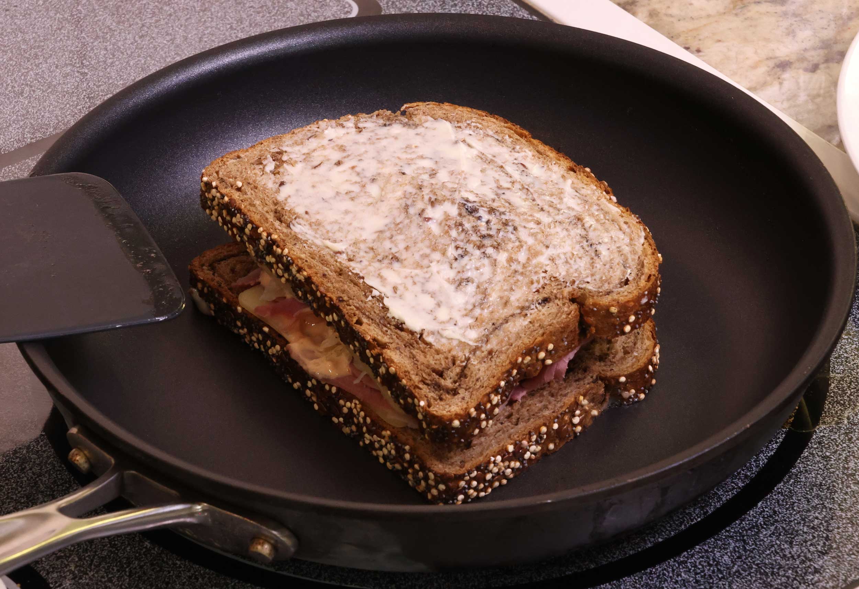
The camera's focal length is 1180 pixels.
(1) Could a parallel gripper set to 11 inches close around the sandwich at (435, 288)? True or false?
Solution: true
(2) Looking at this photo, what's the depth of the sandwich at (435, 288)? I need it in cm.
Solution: 36.2 centimetres
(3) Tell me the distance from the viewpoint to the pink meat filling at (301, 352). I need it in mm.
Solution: 375 millimetres
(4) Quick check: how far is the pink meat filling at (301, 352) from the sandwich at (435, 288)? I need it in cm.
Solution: 4.9 centimetres
